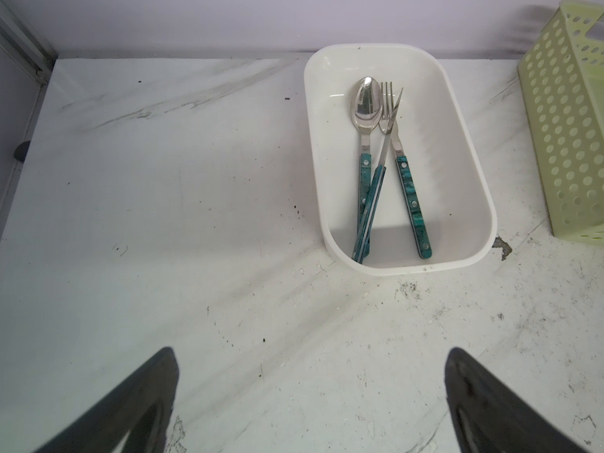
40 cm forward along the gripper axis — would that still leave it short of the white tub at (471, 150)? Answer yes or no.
no
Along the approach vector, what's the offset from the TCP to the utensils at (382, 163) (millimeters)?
243 mm
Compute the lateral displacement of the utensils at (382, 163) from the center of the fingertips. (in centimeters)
8.5 cm to the right
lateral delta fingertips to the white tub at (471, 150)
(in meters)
0.160 m to the right
